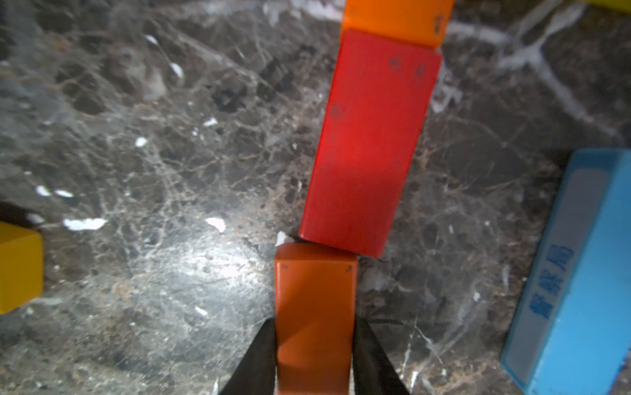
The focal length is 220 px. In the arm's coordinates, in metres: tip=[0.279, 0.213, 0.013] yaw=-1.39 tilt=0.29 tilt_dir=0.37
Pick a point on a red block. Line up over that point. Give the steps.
Red block: at (369, 144)
Going straight down, the gripper lands at: (313, 329)
Offset right in the image ≈ 0.018 m
Offset up in the image ≈ 0.071 m
Image right, in the arm's axes = (cos(yaw), sin(yaw)) = (cos(-1.39), sin(-1.39)) = (0.180, -0.984)
Image up, in the arm's axes = (-sin(yaw), cos(yaw)) = (0.984, 0.180)
Move = offset right × image right + offset up × image up = 0.018 × (0.180, -0.984) + 0.071 × (0.984, 0.180) = (0.073, -0.005) m
Target = tip + move = (0.279, 0.213) + (0.073, -0.005) = (0.352, 0.208) m
Length of the move = √(0.073² + (-0.005)²) = 0.073 m
Lined up to begin with (within 0.02 m)? 0.073 ≥ 0.02, so no
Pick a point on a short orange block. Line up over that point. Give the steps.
Short orange block: at (314, 301)
Going straight down, the gripper lands at: (313, 329)
Offset right in the image ≈ 0.002 m
Offset up in the image ≈ 0.020 m
Image right, in the arm's axes = (cos(yaw), sin(yaw)) = (cos(-1.39), sin(-1.39)) = (0.180, -0.984)
Image up, in the arm's axes = (-sin(yaw), cos(yaw)) = (0.984, 0.180)
Move = offset right × image right + offset up × image up = 0.002 × (0.180, -0.984) + 0.020 × (0.984, 0.180) = (0.020, 0.002) m
Target = tip + move = (0.279, 0.213) + (0.020, 0.002) = (0.299, 0.215) m
Length of the move = √(0.020² + 0.002²) = 0.02010 m
Lined up to begin with (within 0.02 m)? 0.02010 ≥ 0.02, so no
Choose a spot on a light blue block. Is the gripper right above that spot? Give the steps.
Light blue block: at (574, 274)
Going straight down, the gripper lands at: (313, 329)
Offset right in the image ≈ 0.088 m
Offset up in the image ≈ 0.032 m
Image right, in the arm's axes = (cos(yaw), sin(yaw)) = (cos(-1.39), sin(-1.39)) = (0.180, -0.984)
Image up, in the arm's axes = (-sin(yaw), cos(yaw)) = (0.984, 0.180)
Move = offset right × image right + offset up × image up = 0.088 × (0.180, -0.984) + 0.032 × (0.984, 0.180) = (0.047, -0.081) m
Target = tip + move = (0.279, 0.213) + (0.047, -0.081) = (0.326, 0.132) m
Length of the move = √(0.047² + (-0.081)²) = 0.094 m
Lined up (within 0.02 m)? 0.094 ≥ 0.02, so no
